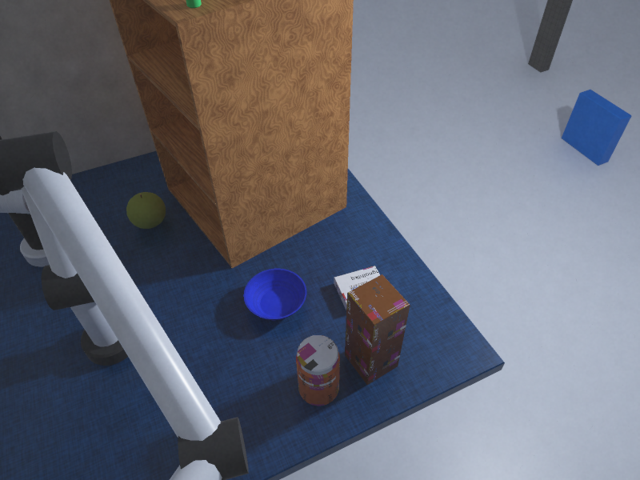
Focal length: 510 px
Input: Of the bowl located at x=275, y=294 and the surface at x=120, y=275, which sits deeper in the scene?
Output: bowl located at x=275, y=294
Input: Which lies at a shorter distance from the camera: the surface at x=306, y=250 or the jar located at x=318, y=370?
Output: jar located at x=318, y=370
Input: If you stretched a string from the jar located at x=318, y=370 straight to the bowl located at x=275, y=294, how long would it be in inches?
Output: 10.9
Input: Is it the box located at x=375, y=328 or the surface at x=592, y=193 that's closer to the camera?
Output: box located at x=375, y=328
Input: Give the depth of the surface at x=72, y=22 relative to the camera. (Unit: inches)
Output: 42.0
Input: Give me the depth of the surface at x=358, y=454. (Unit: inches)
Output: 68.4
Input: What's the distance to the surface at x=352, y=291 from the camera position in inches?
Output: 31.4
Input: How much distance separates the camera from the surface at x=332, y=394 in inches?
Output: 33.6
